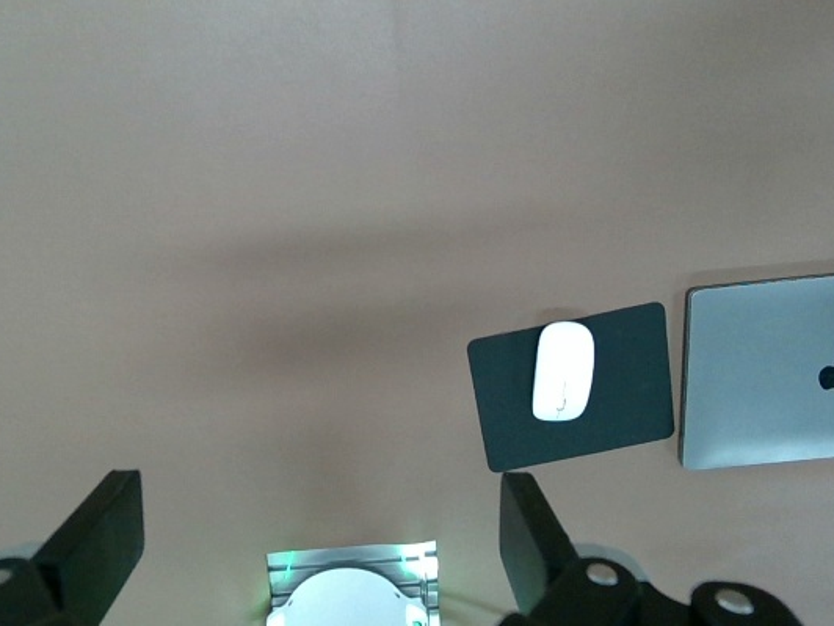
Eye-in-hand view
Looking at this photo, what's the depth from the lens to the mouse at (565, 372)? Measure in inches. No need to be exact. 24 inches
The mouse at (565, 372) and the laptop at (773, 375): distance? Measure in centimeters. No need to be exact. 23 centimeters
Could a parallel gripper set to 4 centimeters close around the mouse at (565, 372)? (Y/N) N
